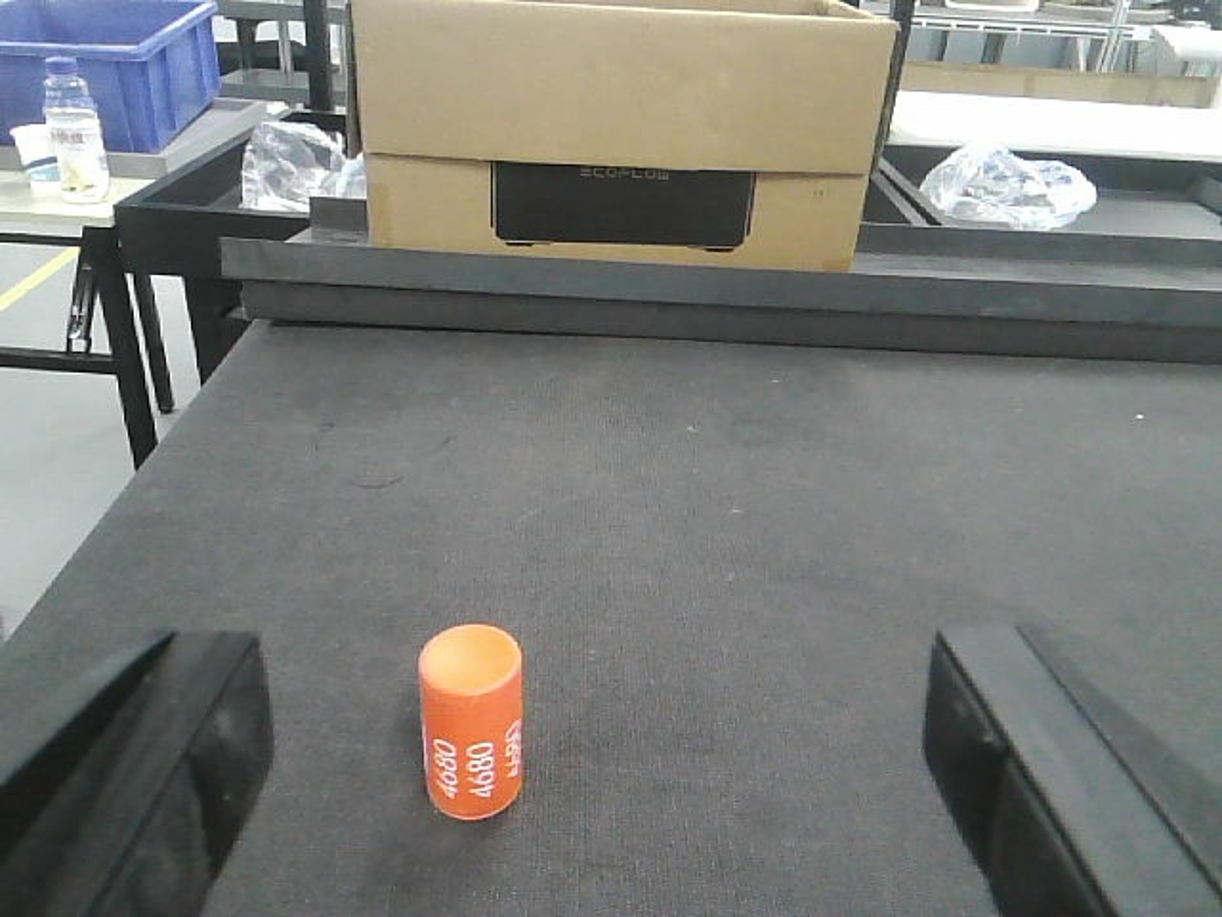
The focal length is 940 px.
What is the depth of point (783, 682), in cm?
52.4
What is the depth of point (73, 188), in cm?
123.9
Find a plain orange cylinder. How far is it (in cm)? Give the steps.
Location: (472, 660)
Edge pixels: (470, 625), (470, 818)
Apparent size = 818 − 625 = 193 px
Real size ≈ 8.8 cm
Distance = focal length × real size ÷ apparent size = 940 × 8.8 ÷ 193 = 42.9 cm
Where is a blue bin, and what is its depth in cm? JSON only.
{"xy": [146, 56], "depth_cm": 132.6}
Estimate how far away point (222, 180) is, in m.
1.430
